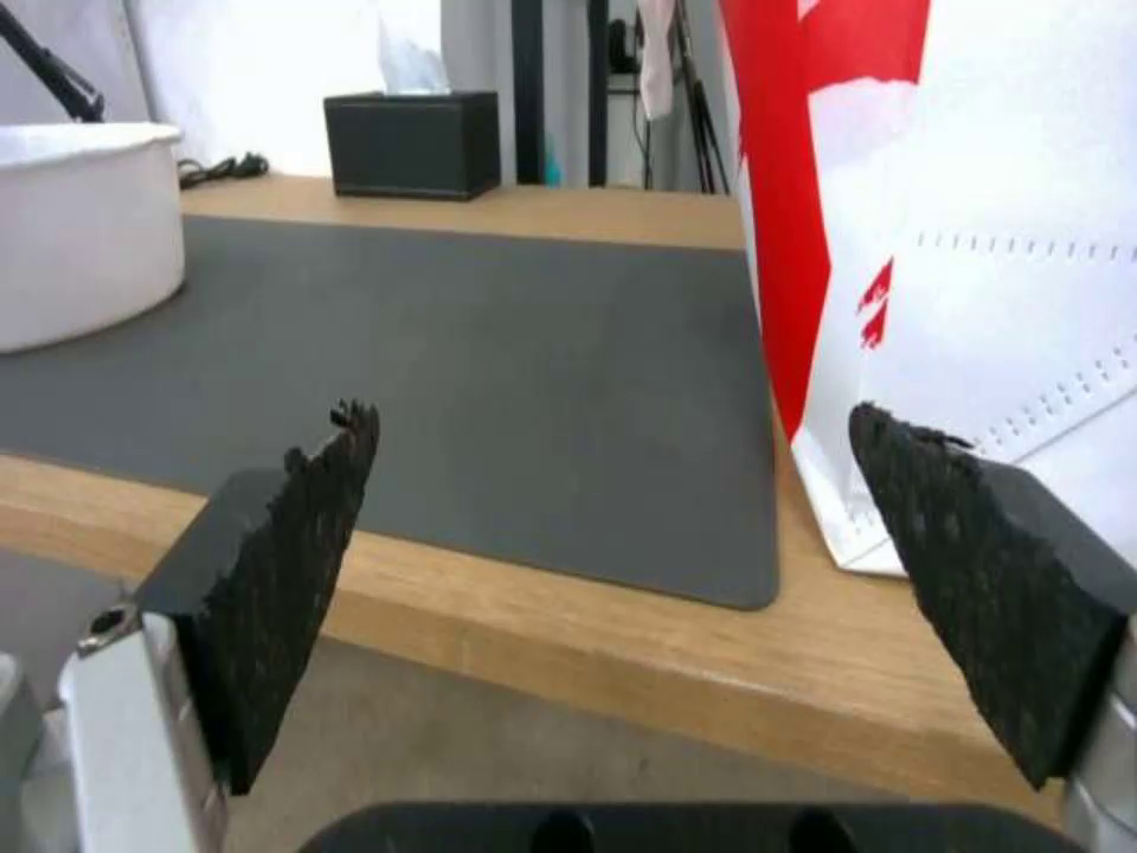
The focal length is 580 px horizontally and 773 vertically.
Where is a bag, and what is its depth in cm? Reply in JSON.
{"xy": [937, 181], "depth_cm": 19.8}
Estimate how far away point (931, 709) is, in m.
0.192
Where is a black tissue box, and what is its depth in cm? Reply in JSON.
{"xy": [416, 146], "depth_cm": 74.9}
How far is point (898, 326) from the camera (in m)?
0.213
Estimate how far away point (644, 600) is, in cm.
23.5
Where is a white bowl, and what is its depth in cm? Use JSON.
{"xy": [92, 252], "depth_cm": 39.8}
